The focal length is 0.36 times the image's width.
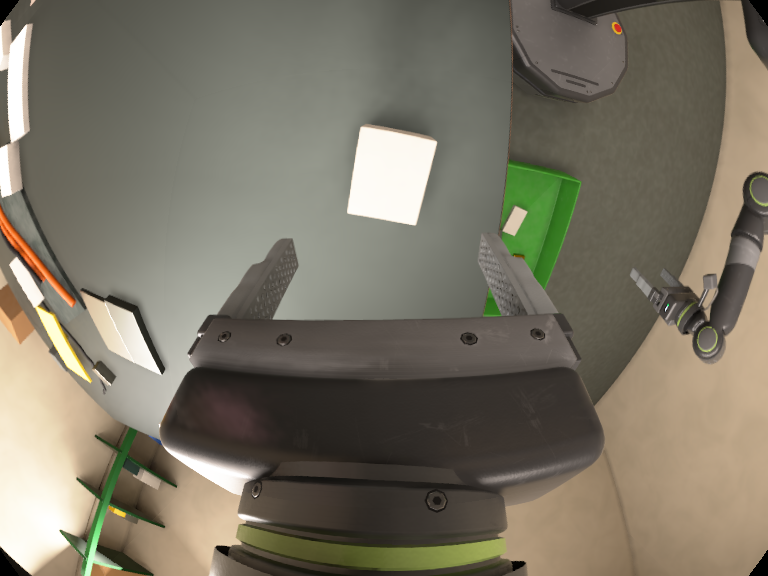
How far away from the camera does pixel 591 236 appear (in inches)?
45.70

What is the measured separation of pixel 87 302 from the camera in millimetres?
475

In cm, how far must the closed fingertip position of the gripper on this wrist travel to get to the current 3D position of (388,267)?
24.6

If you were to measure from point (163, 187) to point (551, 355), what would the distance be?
0.51 metres

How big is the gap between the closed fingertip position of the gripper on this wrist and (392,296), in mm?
280

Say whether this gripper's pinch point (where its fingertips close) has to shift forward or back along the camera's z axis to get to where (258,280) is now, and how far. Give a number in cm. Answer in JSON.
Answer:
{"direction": "back", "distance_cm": 3.9}

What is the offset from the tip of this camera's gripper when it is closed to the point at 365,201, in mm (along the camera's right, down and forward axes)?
(-22, -72, 136)

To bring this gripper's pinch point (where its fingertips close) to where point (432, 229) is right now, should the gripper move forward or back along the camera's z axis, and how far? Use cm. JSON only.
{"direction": "forward", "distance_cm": 20.7}

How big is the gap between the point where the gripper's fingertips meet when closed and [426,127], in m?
0.21

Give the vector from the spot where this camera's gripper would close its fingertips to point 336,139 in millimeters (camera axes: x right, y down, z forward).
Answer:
(-58, -155, 138)

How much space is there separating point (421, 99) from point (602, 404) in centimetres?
324.8

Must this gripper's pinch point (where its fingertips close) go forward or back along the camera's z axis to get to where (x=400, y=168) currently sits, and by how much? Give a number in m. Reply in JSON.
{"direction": "forward", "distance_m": 0.113}

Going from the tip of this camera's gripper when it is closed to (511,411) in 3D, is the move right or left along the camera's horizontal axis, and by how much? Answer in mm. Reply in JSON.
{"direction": "right", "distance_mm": 26}

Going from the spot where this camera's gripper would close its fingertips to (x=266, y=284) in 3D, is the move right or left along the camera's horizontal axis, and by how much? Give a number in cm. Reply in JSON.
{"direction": "left", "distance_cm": 5.7}

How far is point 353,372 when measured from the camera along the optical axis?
64mm

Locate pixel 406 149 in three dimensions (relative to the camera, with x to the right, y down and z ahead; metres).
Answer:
(0.023, -0.142, 0.262)

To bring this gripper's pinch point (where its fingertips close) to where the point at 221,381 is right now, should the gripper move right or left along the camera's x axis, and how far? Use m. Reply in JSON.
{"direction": "left", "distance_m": 0.043}

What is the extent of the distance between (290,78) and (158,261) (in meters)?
0.41

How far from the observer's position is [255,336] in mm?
75

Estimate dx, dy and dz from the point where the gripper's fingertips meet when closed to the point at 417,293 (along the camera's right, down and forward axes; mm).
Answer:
(51, 32, 272)
